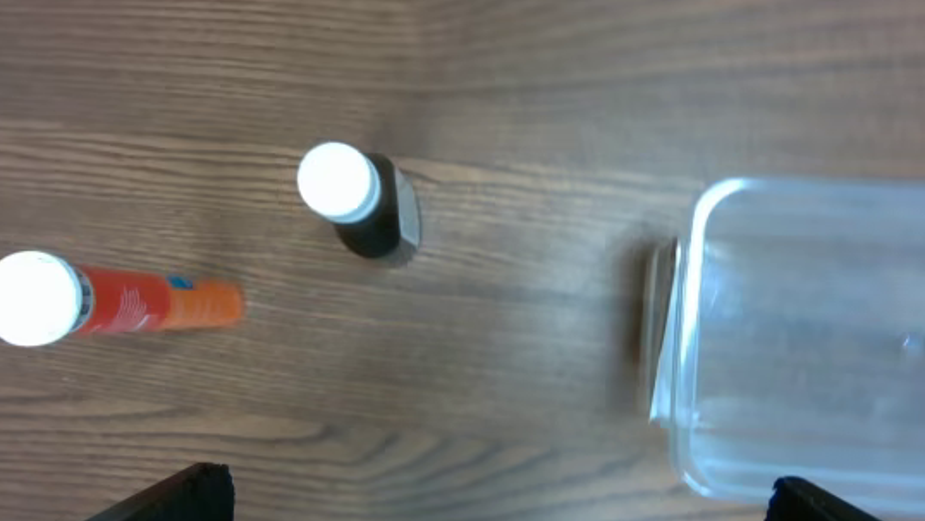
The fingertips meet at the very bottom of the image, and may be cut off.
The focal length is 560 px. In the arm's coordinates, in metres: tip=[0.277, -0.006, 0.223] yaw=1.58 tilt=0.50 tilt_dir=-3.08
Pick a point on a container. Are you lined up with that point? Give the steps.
Container: at (50, 298)
Going straight down, the gripper lands at: (506, 375)
Offset right in the picture: about -0.159 m
Offset up in the picture: about 0.037 m
Picture right, in the arm's axes = (cos(yaw), sin(yaw)) = (cos(1.58), sin(1.58)) = (-0.009, 1.000)
Picture up, in the arm's axes = (-sin(yaw), cos(yaw)) = (-1.000, -0.009)
Move = offset right * picture right + offset up * picture up = -0.159 * (-0.009, 1.000) + 0.037 * (-1.000, -0.009) = (-0.036, -0.159) m
New position = tip + move = (0.277, -0.006) + (-0.036, -0.159) = (0.241, -0.165) m
Distance to move = sqrt((-0.036)^2 + (-0.159)^2) = 0.163 m
Lined up (within 0.02 m)? 0.163 >= 0.02, so no
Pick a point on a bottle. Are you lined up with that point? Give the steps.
Bottle: at (355, 191)
Going straight down, the gripper lands at: (506, 375)
Offset right in the picture: about -0.060 m
Offset up in the picture: about 0.082 m
Picture right, in the arm's axes = (cos(yaw), sin(yaw)) = (cos(1.58), sin(1.58)) = (-0.009, 1.000)
Picture up, in the arm's axes = (-sin(yaw), cos(yaw)) = (-1.000, -0.009)
Move = offset right * picture right + offset up * picture up = -0.060 * (-0.009, 1.000) + 0.082 * (-1.000, -0.009) = (-0.081, -0.061) m
New position = tip + move = (0.277, -0.006) + (-0.081, -0.061) = (0.196, -0.067) m
Distance to move = sqrt((-0.081)^2 + (-0.061)^2) = 0.101 m
Lined up (within 0.02 m)? 0.101 >= 0.02, so no
